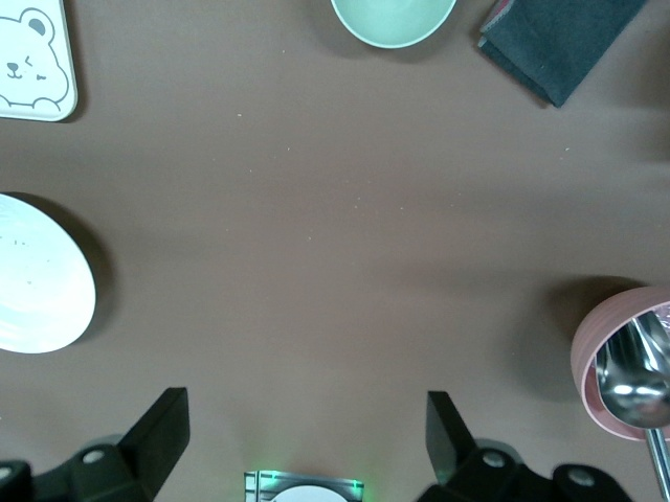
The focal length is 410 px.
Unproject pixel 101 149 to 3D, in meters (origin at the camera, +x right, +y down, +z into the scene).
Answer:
(-0.280, -0.123, 0.475)

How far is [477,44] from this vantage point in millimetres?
414

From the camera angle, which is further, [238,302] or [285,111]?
[238,302]

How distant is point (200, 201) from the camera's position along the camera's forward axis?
1.620ft

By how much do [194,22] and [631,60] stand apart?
45.9cm

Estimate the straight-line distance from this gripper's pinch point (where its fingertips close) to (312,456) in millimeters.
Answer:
549

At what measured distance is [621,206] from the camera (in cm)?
47.6

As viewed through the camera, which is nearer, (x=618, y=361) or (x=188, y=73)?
(x=188, y=73)

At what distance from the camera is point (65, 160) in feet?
1.580

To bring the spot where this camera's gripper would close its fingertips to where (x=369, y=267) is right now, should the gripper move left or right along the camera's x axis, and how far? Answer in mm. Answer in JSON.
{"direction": "right", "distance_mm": 51}

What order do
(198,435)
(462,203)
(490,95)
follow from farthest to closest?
(198,435)
(462,203)
(490,95)

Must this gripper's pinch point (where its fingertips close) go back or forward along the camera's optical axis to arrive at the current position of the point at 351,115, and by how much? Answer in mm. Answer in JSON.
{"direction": "forward", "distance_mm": 286}

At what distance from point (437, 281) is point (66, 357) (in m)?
0.544

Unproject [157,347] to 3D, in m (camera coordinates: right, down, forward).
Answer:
(-0.258, 0.136, 0.577)

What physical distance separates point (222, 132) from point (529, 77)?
33.5 cm

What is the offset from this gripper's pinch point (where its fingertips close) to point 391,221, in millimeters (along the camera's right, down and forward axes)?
(76, -98, 330)

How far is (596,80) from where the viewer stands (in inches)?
16.81

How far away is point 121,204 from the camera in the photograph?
1.640 ft

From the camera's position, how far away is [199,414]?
2.036ft

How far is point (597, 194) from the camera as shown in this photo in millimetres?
472

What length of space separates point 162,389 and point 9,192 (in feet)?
1.092

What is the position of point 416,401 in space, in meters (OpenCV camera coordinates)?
(0.115, 0.219, 0.594)

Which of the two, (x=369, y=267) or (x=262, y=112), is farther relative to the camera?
(x=369, y=267)

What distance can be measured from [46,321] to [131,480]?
0.573 metres

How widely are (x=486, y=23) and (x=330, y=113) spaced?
0.180 meters

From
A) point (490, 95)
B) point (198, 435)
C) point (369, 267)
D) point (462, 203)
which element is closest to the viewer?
point (490, 95)

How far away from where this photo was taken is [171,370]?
591 mm
